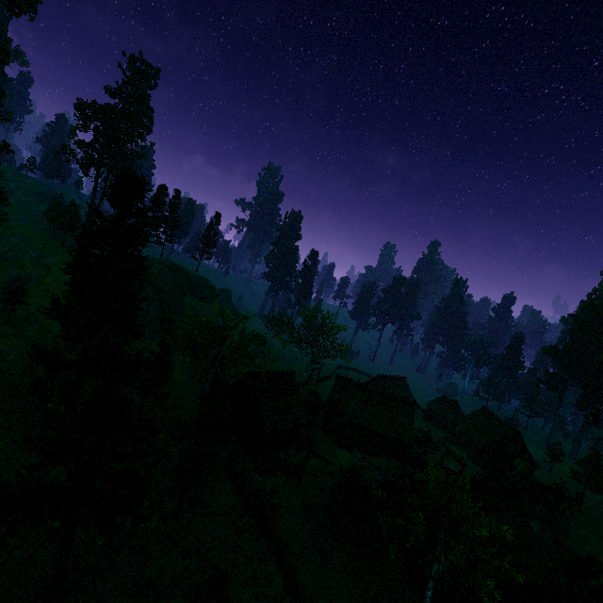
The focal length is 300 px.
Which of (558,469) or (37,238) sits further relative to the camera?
(558,469)

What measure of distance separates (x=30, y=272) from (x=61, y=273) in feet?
13.1

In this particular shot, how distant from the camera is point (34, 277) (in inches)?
1919

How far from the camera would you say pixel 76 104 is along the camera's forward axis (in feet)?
193

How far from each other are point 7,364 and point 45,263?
24627 mm

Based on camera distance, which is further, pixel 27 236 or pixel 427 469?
pixel 27 236

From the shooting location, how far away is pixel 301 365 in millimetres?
76500

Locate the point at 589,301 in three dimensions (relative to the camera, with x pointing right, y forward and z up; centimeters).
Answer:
(6671, 6988, 11)

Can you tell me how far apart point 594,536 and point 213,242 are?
8438cm

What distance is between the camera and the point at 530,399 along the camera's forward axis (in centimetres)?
7762

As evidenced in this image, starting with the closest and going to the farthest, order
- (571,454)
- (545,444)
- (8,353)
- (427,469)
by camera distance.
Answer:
(427,469)
(8,353)
(571,454)
(545,444)

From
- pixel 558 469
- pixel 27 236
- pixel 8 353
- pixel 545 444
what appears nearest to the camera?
pixel 8 353

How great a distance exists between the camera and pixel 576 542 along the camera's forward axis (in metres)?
36.5

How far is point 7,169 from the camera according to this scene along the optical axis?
258 feet

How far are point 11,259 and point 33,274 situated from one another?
4.45 metres

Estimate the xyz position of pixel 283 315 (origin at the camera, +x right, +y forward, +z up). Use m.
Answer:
(-4.62, 75.75, -3.43)

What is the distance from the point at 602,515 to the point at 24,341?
3260 inches

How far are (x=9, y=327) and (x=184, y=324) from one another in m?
23.3

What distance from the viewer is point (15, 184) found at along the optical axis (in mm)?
78125

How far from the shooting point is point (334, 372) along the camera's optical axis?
252 ft

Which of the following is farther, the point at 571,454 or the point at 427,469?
the point at 571,454

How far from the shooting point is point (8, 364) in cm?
3359

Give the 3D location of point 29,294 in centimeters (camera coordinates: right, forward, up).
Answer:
(-4187, 4644, 109)
